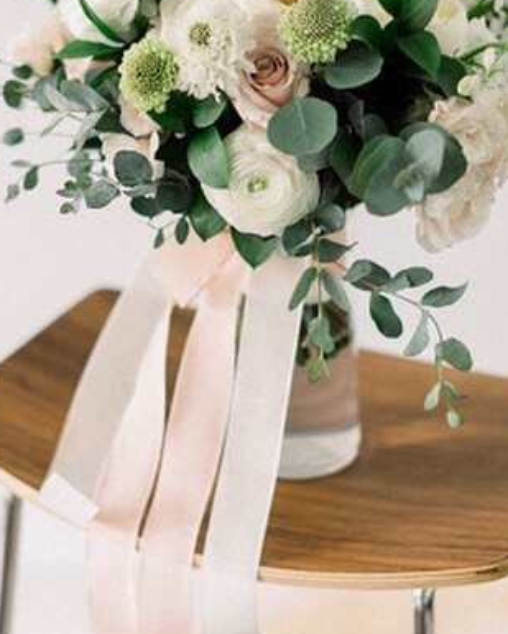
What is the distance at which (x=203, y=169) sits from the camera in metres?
0.90

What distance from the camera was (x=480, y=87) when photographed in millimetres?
886

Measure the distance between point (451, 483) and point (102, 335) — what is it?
276 millimetres

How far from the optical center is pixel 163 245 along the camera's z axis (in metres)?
1.05

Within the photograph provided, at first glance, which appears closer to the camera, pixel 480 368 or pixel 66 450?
pixel 66 450

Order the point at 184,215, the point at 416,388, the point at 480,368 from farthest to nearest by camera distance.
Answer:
the point at 480,368
the point at 416,388
the point at 184,215

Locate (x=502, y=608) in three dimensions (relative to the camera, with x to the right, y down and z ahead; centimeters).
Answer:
(32, 38, 198)

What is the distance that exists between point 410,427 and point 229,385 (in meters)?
0.20

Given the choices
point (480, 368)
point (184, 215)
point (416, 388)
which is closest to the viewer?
point (184, 215)

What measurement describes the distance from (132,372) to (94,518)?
0.40ft

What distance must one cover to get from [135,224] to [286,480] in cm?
87

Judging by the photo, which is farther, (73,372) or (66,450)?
(73,372)

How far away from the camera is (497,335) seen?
1982 millimetres

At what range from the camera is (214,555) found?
1.00m

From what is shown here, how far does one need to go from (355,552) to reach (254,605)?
0.08m

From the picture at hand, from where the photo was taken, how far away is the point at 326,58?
34.0 inches

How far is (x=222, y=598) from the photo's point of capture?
0.99 m

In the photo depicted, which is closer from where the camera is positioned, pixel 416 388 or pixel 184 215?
pixel 184 215

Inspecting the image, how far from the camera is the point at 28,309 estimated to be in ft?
6.53

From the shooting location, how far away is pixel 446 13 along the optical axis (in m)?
0.91

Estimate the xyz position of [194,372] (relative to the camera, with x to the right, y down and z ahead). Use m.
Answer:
(-0.04, 0.04, 1.05)

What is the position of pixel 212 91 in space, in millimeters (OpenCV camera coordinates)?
(-24, -132, 888)

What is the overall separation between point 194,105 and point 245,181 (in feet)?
0.18
